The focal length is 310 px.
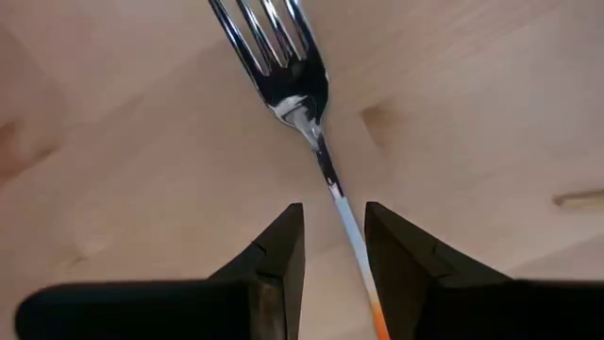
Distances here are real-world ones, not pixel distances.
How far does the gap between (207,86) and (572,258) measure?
6.70 inches

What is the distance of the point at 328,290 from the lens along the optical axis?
14.2cm

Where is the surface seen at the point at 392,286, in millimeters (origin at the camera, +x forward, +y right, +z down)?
(77, 23, 30)

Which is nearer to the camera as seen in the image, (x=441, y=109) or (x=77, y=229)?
(x=441, y=109)

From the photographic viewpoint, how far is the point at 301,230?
0.09 meters

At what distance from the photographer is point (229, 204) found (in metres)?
0.13

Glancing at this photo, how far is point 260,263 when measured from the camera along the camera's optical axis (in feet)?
0.21

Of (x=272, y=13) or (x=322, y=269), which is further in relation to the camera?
(x=322, y=269)

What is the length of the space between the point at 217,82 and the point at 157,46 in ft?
0.08

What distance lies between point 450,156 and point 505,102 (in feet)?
0.09

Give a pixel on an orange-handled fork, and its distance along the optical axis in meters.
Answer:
(300, 105), 0.113 meters

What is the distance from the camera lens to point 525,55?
107 mm

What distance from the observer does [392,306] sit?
78mm

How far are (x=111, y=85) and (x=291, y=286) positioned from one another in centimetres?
10.1

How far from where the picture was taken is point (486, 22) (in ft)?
0.34

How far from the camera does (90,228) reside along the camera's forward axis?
0.14 metres

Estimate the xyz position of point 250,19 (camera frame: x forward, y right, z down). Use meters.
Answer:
(0.106, -0.017, -0.052)
